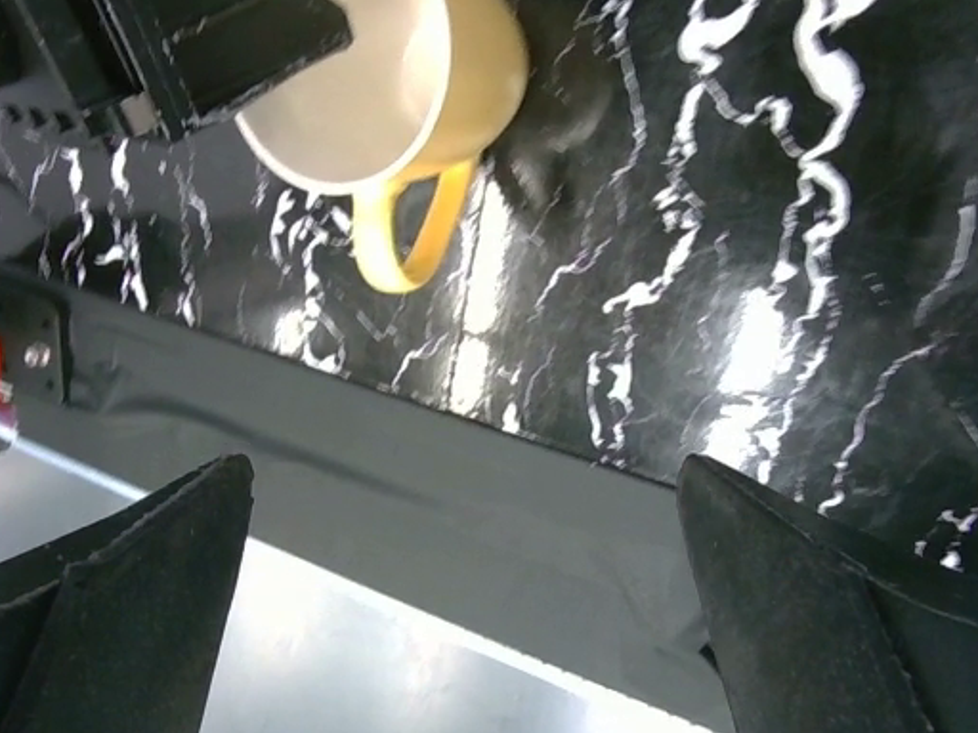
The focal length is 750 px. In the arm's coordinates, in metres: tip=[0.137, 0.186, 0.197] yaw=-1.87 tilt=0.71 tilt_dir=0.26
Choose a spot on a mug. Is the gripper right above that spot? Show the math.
Mug: pixel (446, 107)
Where the gripper would land: (651, 304)
Gap right in the picture: about -0.045 m
Gap up in the picture: about 0.074 m
Picture right, in the arm's axes = (cos(yaw), sin(yaw)) = (cos(-1.87), sin(-1.87)) = (-0.295, -0.956)
Picture up, in the arm's axes = (-sin(yaw), cos(yaw)) = (0.956, -0.295)
Move = gap right * picture right + gap up * picture up = -0.045 * (-0.295, -0.956) + 0.074 * (0.956, -0.295) = (0.084, 0.021) m
Goal = tip + move = (0.137, 0.186) + (0.084, 0.021) = (0.221, 0.207) m
Length of the move = sqrt(0.084^2 + 0.021^2) = 0.087 m
Lined up (within 0.02 m)? 0.087 >= 0.02, so no
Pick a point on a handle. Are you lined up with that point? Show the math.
Handle: pixel (377, 256)
Where the gripper would land: (651, 304)
Gap right in the picture: about -0.073 m
Gap up in the picture: about 0.029 m
Picture right, in the arm's axes = (cos(yaw), sin(yaw)) = (cos(-1.87), sin(-1.87)) = (-0.295, -0.956)
Picture up, in the arm's axes = (-sin(yaw), cos(yaw)) = (0.956, -0.295)
Move = gap right * picture right + gap up * picture up = -0.073 * (-0.295, -0.956) + 0.029 * (0.956, -0.295) = (0.049, 0.061) m
Goal = tip + move = (0.137, 0.186) + (0.049, 0.061) = (0.186, 0.247) m
Length of the move = sqrt(0.049^2 + 0.061^2) = 0.078 m
Lined up (within 0.02 m)? 0.078 >= 0.02, so no
